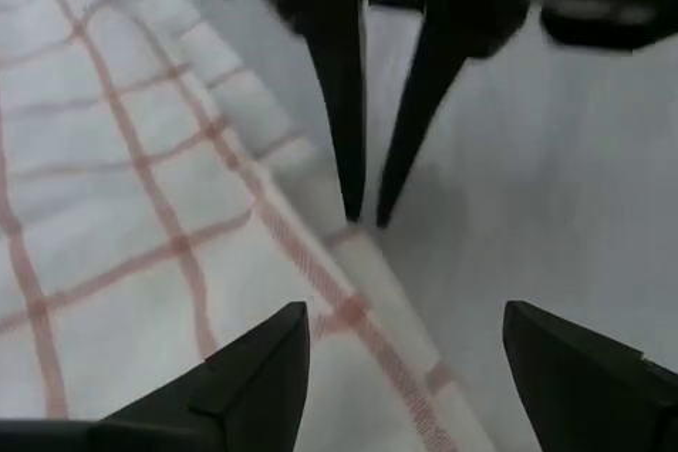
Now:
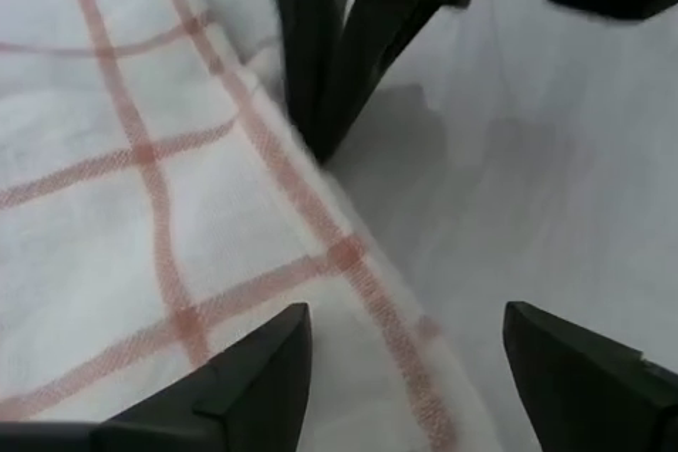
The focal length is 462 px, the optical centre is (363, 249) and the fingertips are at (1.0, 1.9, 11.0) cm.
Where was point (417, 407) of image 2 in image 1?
[425, 437]
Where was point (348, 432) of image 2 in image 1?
out of view
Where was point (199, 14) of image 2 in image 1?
[215, 121]
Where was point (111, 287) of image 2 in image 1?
[161, 360]
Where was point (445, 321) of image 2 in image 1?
[458, 369]
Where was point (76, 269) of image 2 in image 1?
[131, 347]
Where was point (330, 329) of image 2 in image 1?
[343, 376]
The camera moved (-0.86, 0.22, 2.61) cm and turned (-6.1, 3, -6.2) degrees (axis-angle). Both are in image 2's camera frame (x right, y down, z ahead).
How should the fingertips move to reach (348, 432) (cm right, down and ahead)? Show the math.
Match in image 1: out of view, so can't triangulate
Depth by eye ≈ 11.4 cm
Right of the camera = (x - centre x) · depth / focal length = (348 - 363) · 11.4 / 462 = -0.4 cm
Down from the camera = (y - centre y) · depth / focal length = (432 - 249) · 11.4 / 462 = 4.5 cm
Offset = (right, down, depth) - fingertips = (-0.4, 4.5, 11.4) - (1.0, 1.9, 11.0) = (-1.4, 2.6, 0.4) cm
Between the fingers? no
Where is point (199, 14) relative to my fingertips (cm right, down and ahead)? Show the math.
Match in image 1: (215, 121)
Lens distortion: small
With the camera's turn undone = (215, 121) rotated by (6.1, -3, 6.2) degrees = (200, 46)
Parallax in y = 46 - 14 = 32 px
Pixels from centre = 46 - 249 = -203 px
Depth = (focal length · move down - pixels from centre · move ahead) / parallax = (462 · 0.22 - (-203) · 2.61) / 32 = (101.64 - (-529.83)) / 32 = 631.47 / 32 = 19.7 cm
Right of the camera = (x - centre x) · depth / focal length = (199 - 363) · 19.7 / 462 = -7.0 cm
Down from the camera = (y - centre y) · depth / focal length = (14 - 249) · 19.7 / 462 = -10.0 cm
Offset = (right, down, depth) - fingertips = (-7.0, -10.0, 19.7) - (1.0, 1.9, 11.0) = (-8.0, -11.9, 8.7) cm
Between the fingers? no
